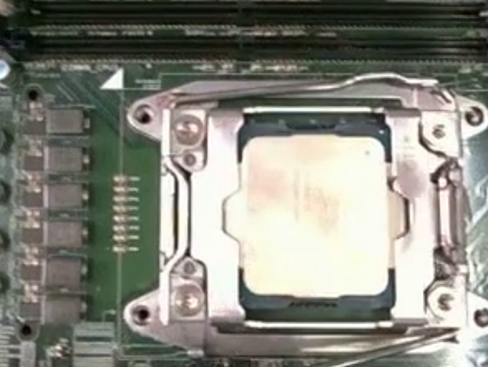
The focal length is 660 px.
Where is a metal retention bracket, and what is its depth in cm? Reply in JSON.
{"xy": [185, 216], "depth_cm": 18.0}
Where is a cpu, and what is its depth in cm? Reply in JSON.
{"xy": [314, 216], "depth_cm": 17.7}
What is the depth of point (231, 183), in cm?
17.9
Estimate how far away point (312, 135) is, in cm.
18.0
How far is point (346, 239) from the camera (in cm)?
17.6
